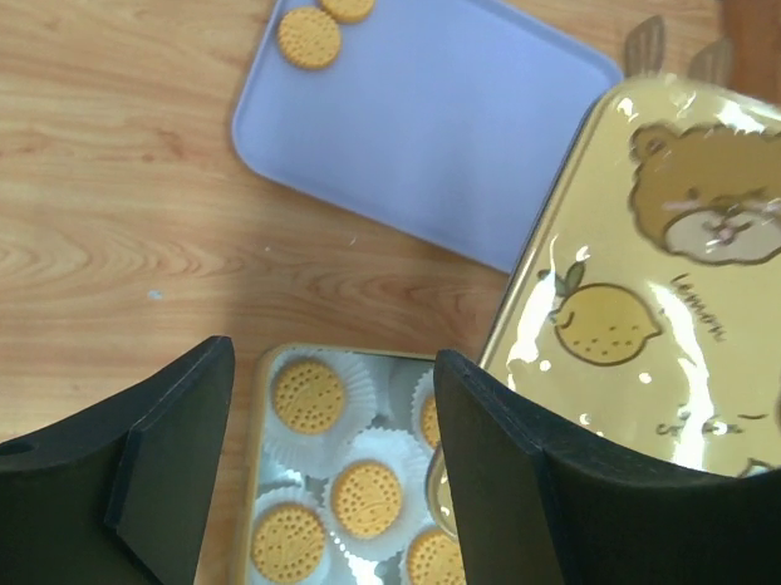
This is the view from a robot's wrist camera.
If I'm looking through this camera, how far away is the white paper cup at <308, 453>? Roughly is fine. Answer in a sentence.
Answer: From where the picture was taken, the white paper cup at <308, 453> is about 36 centimetres away.
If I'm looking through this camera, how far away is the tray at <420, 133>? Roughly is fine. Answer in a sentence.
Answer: From where the picture was taken, the tray at <420, 133> is about 43 centimetres away.
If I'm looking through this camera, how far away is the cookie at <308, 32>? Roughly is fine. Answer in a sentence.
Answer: From where the picture was taken, the cookie at <308, 32> is about 41 centimetres away.
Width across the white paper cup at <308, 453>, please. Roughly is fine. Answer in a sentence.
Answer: The real-world width of the white paper cup at <308, 453> is close to 7 centimetres.
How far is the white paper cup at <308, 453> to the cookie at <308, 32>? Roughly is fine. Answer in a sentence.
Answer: The distance from the white paper cup at <308, 453> to the cookie at <308, 32> is 31 centimetres.
